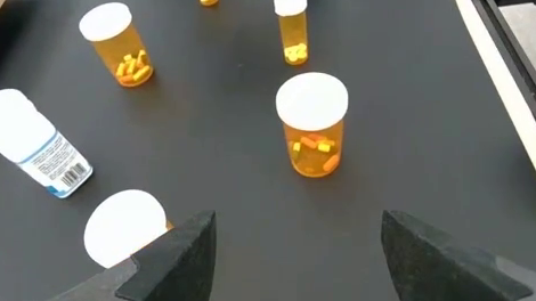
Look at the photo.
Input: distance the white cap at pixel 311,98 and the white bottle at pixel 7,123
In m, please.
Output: 0.204
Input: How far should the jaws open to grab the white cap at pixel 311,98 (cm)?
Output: 4.5
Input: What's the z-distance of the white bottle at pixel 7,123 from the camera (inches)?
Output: 9.7
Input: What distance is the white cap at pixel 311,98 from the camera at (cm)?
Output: 23.5
